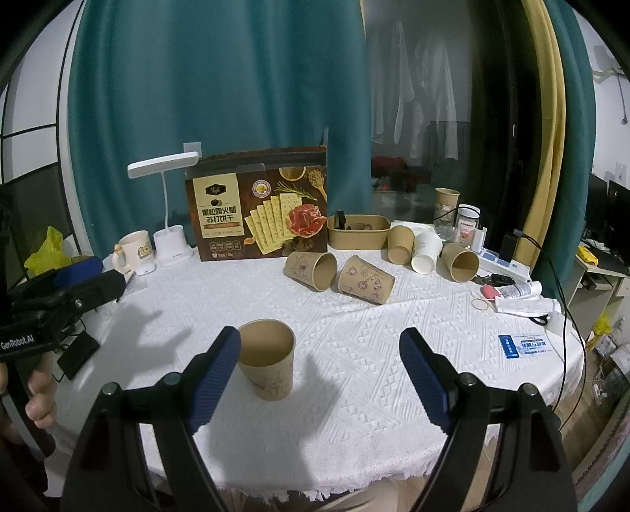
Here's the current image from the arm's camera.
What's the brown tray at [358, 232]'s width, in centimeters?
15.2 cm
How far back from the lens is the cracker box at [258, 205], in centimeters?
52.3 cm
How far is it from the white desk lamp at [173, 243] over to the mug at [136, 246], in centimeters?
11.0 cm
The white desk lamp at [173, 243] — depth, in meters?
0.576 m
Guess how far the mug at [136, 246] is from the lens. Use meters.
0.514 m
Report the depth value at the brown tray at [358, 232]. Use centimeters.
58.8 cm
